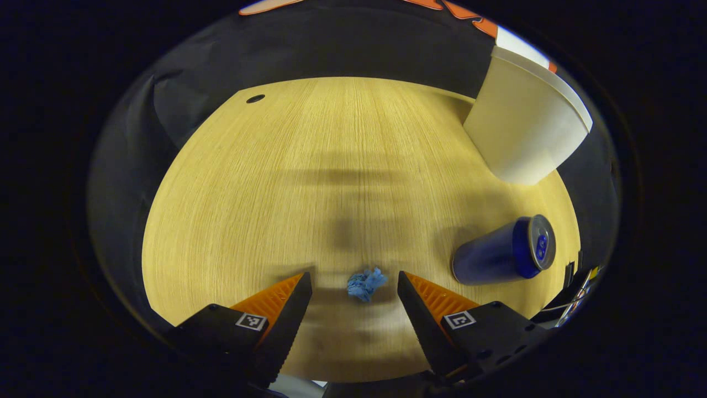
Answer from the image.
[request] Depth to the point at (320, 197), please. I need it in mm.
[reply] About 205 millimeters
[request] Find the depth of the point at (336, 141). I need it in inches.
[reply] About 10.0 inches
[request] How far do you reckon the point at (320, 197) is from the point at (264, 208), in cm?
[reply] About 7.1 centimeters
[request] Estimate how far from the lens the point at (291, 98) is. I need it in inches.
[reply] About 13.1 inches
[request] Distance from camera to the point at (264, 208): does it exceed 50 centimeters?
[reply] No
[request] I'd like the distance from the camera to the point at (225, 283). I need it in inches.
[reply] About 5.7 inches
